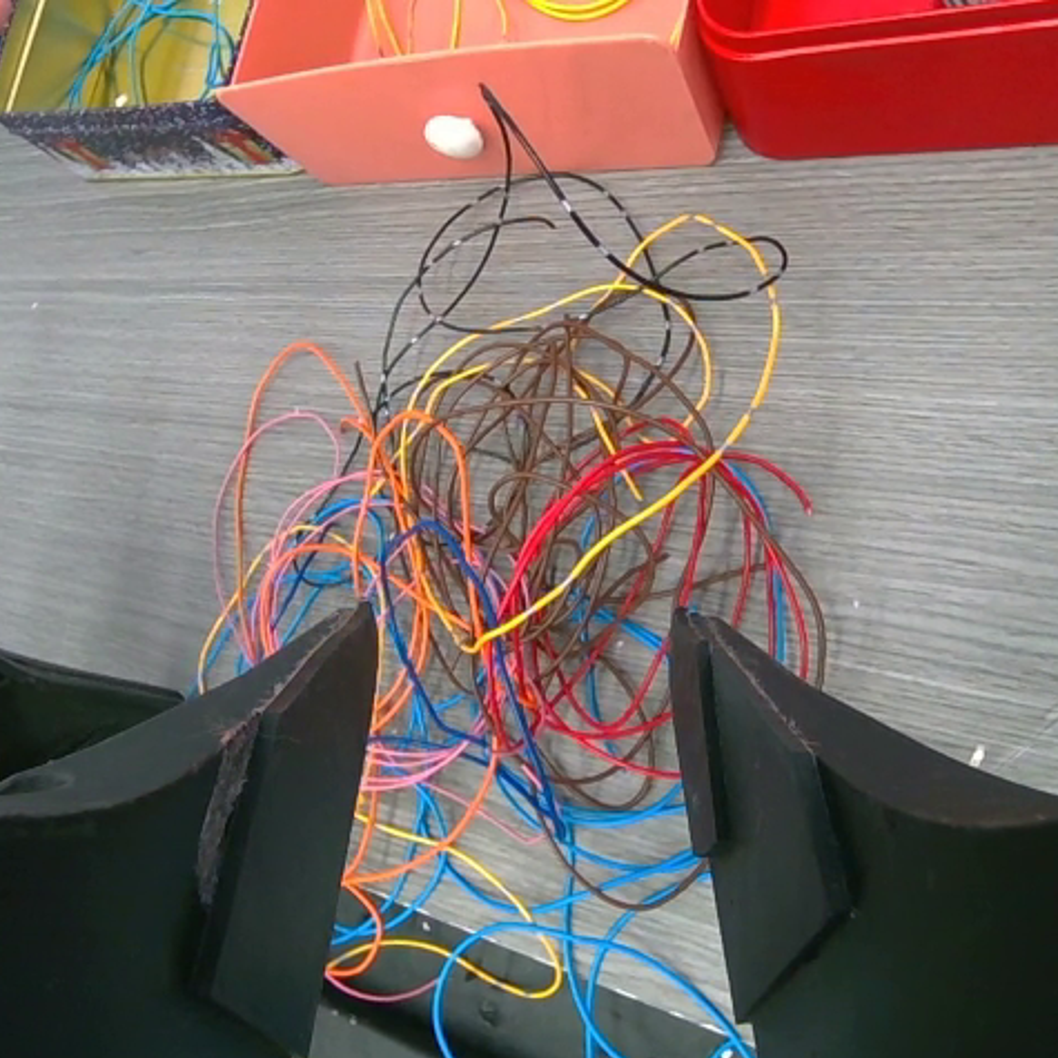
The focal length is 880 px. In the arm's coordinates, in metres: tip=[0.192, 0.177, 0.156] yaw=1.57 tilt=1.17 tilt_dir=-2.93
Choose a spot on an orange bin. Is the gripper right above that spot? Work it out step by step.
Orange bin: pixel (613, 90)
Where the gripper would land: (733, 690)
Error right in the picture ≈ -0.017 m
Error up in the picture ≈ 0.187 m
Picture right, in the arm's axes = (cos(yaw), sin(yaw)) = (cos(1.57), sin(1.57)) = (0.001, 1.000)
Picture up, in the arm's axes = (-sin(yaw), cos(yaw)) = (-1.000, 0.001)
Move = error right * picture right + error up * picture up = -0.017 * (0.001, 1.000) + 0.187 * (-1.000, 0.001) = (-0.187, -0.017) m
Goal = tip + move = (0.192, 0.177) + (-0.187, -0.017) = (0.005, 0.160) m
Length of the move = sqrt((-0.187)^2 + (-0.017)^2) = 0.188 m
Lined up (within 0.02 m)? 0.188 >= 0.02, so no
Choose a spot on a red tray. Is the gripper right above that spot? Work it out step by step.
Red tray: pixel (820, 76)
Where the gripper would land: (733, 690)
Error right in the picture ≈ 0.046 m
Error up in the picture ≈ 0.173 m
Picture right, in the arm's axes = (cos(yaw), sin(yaw)) = (cos(1.57), sin(1.57)) = (0.001, 1.000)
Picture up, in the arm's axes = (-sin(yaw), cos(yaw)) = (-1.000, 0.001)
Move = error right * picture right + error up * picture up = 0.046 * (0.001, 1.000) + 0.173 * (-1.000, 0.001) = (-0.173, 0.046) m
Goal = tip + move = (0.192, 0.177) + (-0.173, 0.046) = (0.019, 0.223) m
Length of the move = sqrt((-0.173)^2 + 0.046^2) = 0.179 m
Lined up (within 0.02 m)? 0.179 >= 0.02, so no
